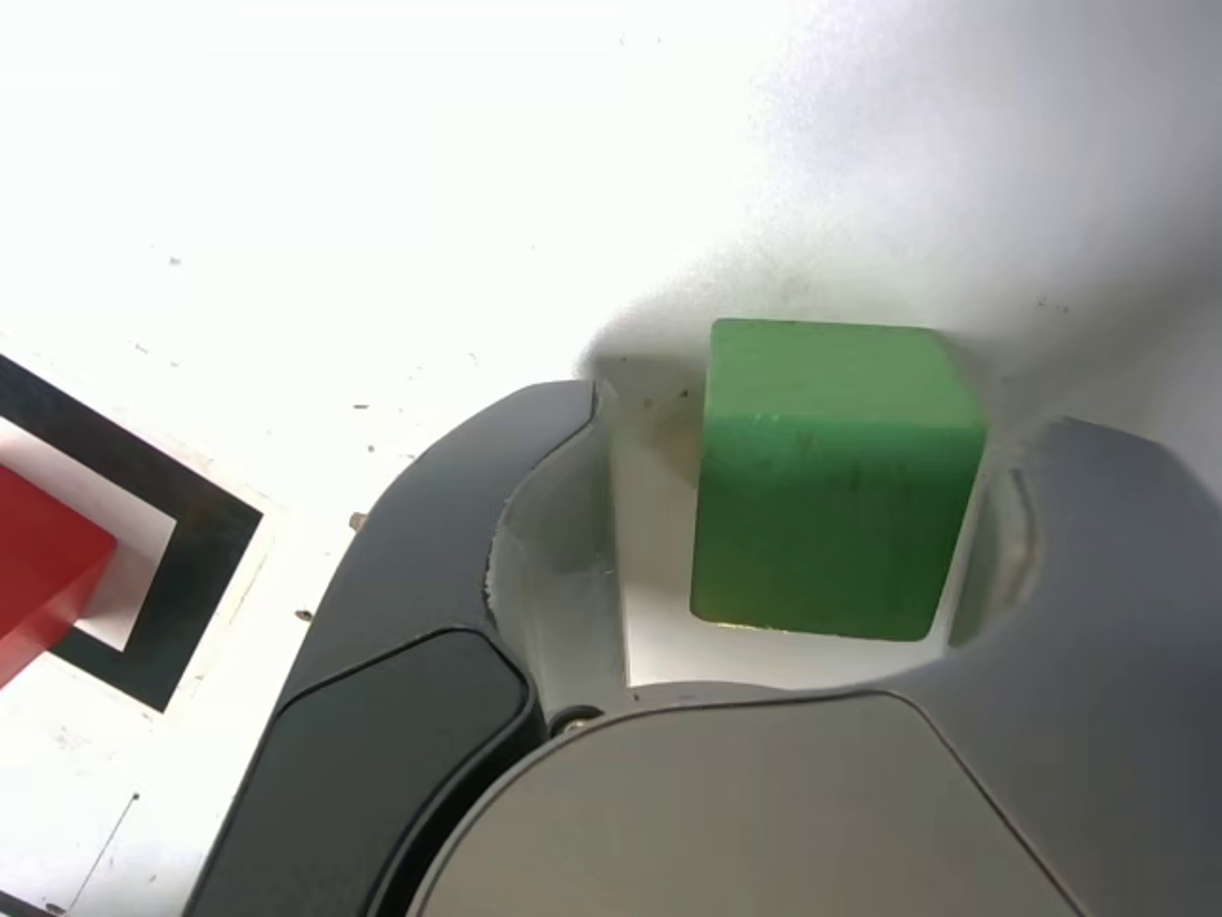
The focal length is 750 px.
### Which way would a fan aimed from the green cube located at (831, 480) at the red cube located at (39, 562) push the air, right or left as seen by the camera?
left

### Compared with the red cube located at (39, 562), which side edge of the frame is the green cube located at (831, 480) closer to, left or right?
right

